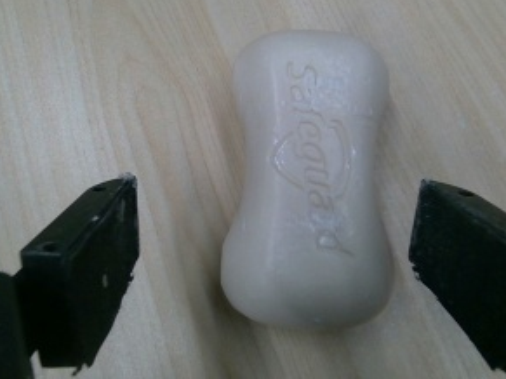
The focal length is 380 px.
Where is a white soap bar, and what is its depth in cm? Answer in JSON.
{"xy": [306, 266], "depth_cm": 10.5}
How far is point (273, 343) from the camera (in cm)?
12.9
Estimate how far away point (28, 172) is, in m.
0.141
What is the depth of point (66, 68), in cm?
14.9
